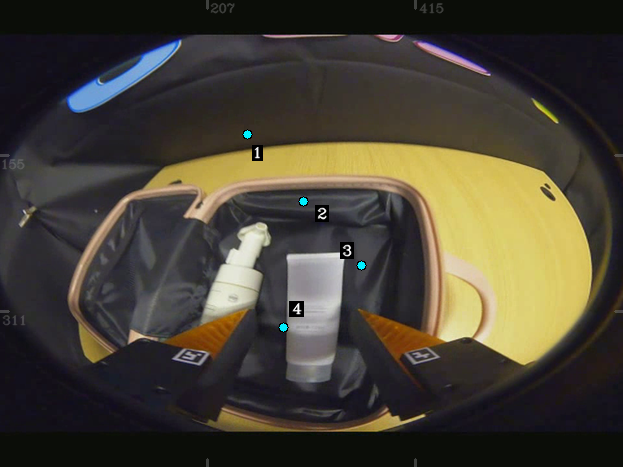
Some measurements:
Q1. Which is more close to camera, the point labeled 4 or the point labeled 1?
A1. point labeled 4

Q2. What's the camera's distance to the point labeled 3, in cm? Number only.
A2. 18.7

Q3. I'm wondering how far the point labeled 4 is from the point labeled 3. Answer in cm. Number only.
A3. 10.0

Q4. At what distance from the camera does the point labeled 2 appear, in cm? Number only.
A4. 19.7

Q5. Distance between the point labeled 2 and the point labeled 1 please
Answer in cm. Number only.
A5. 27.4

